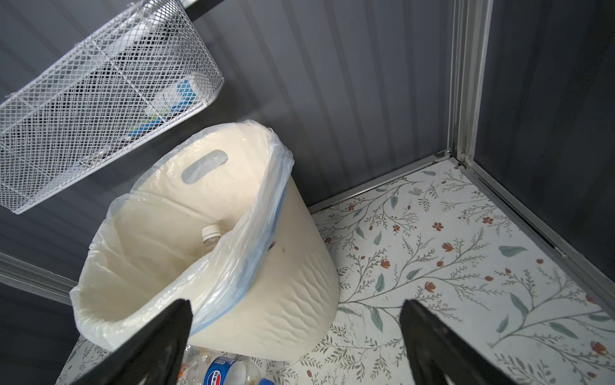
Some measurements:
the blue label seen at (221, 365) vertical displacement from TCP boresight, wrist camera = 32 cm down.
the blue label seen at (221, 365) horizontal offset from tool tip = 12 cm to the left.
the blue label seen at (221, 365) along-axis offset from the jaw tips = 13 cm.
